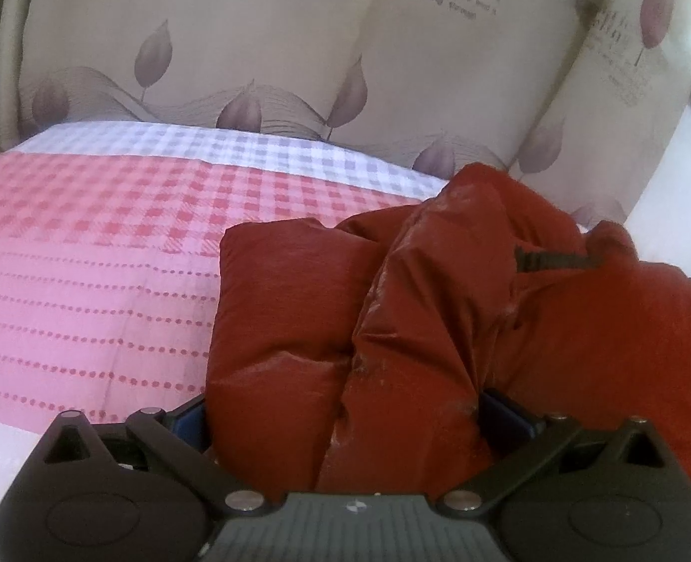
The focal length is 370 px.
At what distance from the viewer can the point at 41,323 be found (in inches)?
5.69

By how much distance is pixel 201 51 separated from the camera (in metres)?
0.365

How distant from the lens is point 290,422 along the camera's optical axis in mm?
107

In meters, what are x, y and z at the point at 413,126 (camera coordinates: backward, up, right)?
(-0.418, 0.188, 0.080)

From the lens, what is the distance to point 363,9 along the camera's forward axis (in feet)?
1.074

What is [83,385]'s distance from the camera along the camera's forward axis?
13.0cm

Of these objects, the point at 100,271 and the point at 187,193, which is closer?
the point at 100,271

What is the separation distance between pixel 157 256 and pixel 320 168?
0.239 metres

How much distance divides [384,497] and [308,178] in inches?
13.97

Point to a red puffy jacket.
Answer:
[460,310]

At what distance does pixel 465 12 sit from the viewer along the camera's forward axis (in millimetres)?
308

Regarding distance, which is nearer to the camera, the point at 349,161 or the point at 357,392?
the point at 357,392

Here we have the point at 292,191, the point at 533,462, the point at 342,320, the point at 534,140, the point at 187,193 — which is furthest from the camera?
the point at 534,140

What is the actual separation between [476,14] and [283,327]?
389 mm

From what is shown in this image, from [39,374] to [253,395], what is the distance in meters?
0.114

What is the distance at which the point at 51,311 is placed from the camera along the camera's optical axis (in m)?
0.152

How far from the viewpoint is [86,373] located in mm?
135

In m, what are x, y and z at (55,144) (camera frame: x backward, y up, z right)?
(-0.317, 0.168, -0.341)
